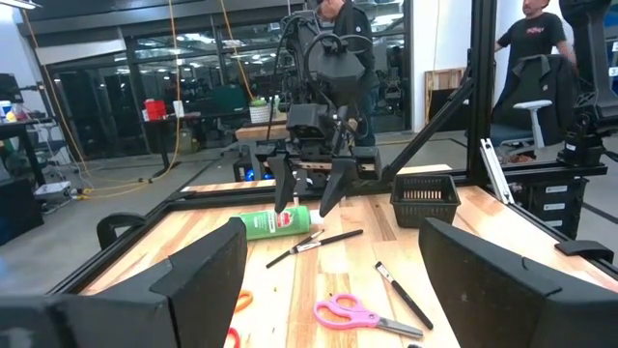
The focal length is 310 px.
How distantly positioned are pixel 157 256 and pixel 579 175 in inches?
34.51

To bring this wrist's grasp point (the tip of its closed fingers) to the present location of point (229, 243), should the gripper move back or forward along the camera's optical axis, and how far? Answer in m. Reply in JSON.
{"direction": "back", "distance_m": 0.025}

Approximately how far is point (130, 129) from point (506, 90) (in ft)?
13.735

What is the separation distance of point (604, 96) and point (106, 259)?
39.26 inches

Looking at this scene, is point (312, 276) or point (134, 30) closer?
point (312, 276)

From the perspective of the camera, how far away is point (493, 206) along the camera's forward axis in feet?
1.942

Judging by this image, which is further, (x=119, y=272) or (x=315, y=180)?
(x=315, y=180)

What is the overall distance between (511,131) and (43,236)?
12.865ft

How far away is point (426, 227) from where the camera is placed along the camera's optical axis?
102 mm

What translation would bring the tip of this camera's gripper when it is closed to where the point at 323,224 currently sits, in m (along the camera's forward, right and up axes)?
(0.487, 0.013, -0.072)

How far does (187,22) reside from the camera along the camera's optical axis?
144.31 inches

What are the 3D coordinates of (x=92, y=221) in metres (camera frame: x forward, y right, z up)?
(2.842, -2.008, -0.413)

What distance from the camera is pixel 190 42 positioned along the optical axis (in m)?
3.715

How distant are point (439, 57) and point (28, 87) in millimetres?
4423

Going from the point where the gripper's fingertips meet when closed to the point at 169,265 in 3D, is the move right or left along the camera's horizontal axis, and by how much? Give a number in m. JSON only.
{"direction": "left", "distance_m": 0.041}

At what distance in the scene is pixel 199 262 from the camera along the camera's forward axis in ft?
0.232

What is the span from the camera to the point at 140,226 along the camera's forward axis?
636mm

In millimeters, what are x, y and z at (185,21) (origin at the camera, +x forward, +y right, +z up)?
(3663, -1477, 1829)

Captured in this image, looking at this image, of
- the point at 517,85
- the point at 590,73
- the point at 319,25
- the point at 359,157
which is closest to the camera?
the point at 359,157

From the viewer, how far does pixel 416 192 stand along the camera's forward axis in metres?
0.661

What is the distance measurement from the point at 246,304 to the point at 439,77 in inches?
149.71

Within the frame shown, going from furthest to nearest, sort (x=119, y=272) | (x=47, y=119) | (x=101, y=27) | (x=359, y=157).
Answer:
(x=101, y=27)
(x=47, y=119)
(x=119, y=272)
(x=359, y=157)

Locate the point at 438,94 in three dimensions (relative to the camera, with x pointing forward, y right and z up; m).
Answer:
(3.592, 1.475, 0.951)

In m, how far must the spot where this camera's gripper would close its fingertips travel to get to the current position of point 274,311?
0.316

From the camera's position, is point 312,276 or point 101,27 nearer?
point 312,276

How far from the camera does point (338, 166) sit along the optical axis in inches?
16.09

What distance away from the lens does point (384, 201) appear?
666mm
